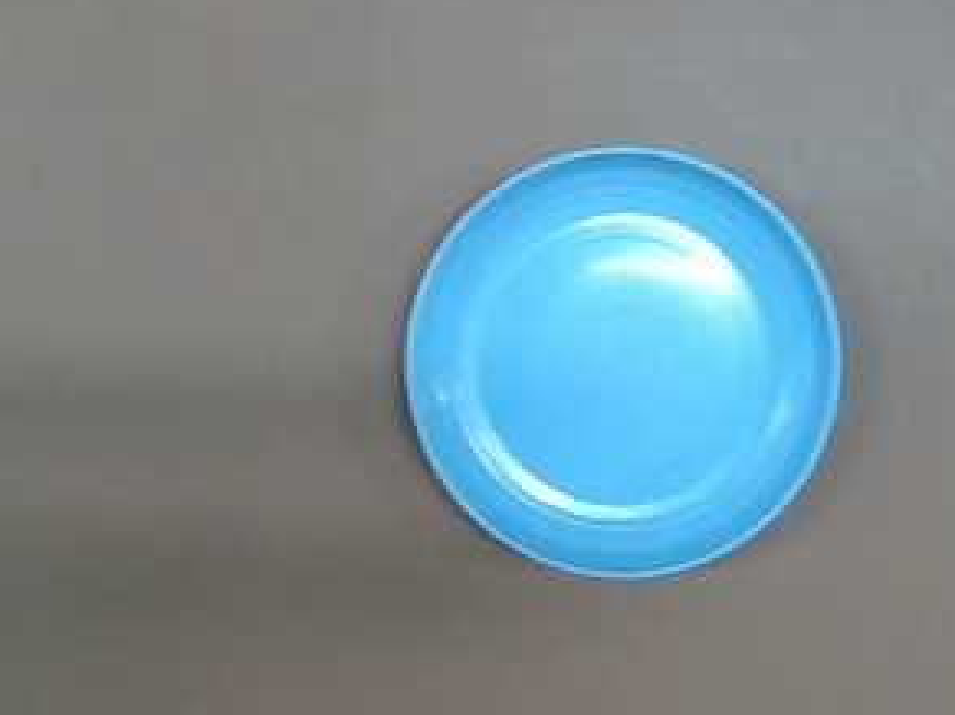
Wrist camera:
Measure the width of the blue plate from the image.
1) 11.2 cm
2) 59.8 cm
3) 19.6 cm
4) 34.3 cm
3
